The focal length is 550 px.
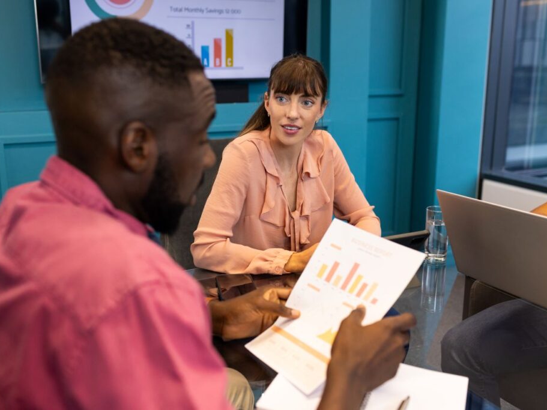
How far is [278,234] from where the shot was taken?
174 cm

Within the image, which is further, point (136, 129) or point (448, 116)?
point (448, 116)

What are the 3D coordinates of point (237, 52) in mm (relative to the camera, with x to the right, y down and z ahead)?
(-195, -824, 2972)

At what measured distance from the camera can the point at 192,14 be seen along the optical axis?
9.24 feet

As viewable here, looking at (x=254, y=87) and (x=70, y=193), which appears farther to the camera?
(x=254, y=87)

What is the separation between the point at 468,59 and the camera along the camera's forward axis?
3.30 m

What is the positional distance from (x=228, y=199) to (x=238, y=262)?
0.22 metres

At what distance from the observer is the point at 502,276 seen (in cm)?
128

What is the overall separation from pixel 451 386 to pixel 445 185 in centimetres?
263

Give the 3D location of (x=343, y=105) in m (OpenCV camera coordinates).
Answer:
(0.40, -0.57, 3.17)

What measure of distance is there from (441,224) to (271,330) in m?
0.92

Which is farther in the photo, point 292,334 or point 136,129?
point 292,334

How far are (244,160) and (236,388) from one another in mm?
786

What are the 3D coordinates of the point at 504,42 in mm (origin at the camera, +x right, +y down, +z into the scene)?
(1413, -991, 3392)

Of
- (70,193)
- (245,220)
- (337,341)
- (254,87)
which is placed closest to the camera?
(70,193)

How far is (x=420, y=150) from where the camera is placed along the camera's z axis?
11.7 ft

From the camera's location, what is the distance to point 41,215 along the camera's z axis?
60cm

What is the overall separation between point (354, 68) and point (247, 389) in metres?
2.44

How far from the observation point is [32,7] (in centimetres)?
257

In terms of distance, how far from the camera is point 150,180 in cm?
69

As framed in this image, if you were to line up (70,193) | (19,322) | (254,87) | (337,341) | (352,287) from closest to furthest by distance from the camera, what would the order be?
(19,322) < (70,193) < (337,341) < (352,287) < (254,87)

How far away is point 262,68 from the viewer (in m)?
3.06

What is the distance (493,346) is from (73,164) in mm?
1236
